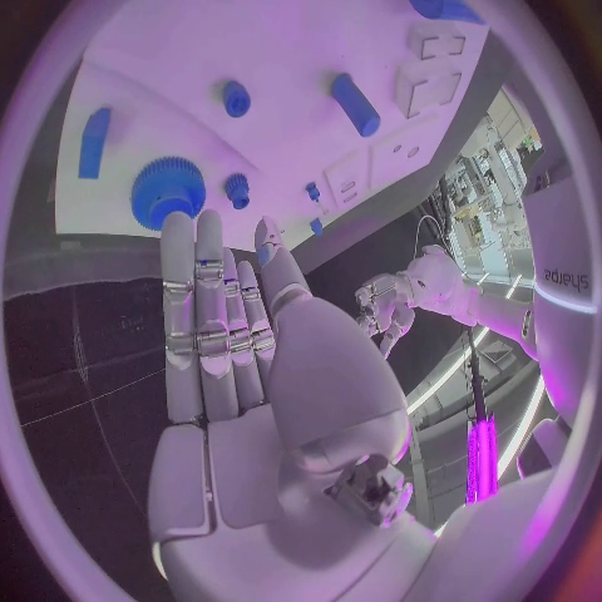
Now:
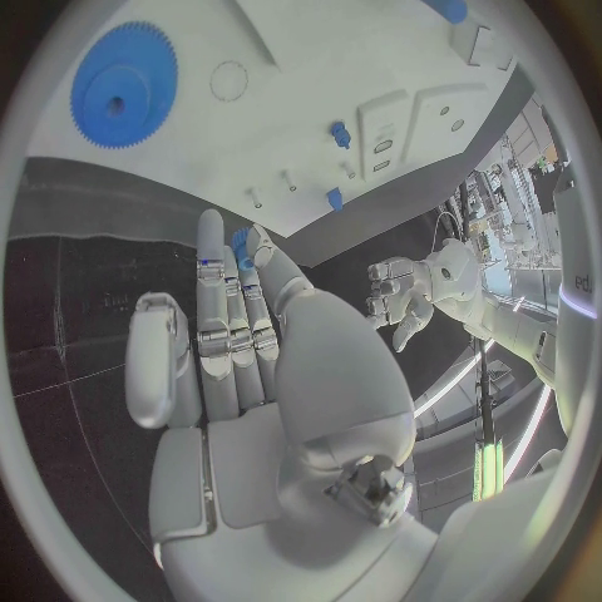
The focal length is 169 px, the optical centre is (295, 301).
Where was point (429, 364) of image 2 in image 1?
[424, 352]
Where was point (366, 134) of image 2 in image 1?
[332, 185]
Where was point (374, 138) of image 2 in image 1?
[339, 184]
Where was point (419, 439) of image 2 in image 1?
[424, 427]
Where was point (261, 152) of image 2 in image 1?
[257, 214]
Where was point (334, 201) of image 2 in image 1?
[315, 227]
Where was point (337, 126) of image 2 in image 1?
[310, 185]
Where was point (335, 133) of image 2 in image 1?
[309, 191]
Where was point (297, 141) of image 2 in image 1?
[281, 201]
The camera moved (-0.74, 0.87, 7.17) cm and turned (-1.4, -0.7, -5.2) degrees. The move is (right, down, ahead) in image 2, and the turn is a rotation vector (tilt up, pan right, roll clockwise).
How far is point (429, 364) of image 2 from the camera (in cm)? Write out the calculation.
In image 1: (424, 352)
Lens distortion: too large to triangulate
Estimated depth ≈ 98.0 cm
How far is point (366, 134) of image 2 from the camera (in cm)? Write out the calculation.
In image 1: (332, 185)
Lens distortion: too large to triangulate
Estimated depth ≈ 12.9 cm
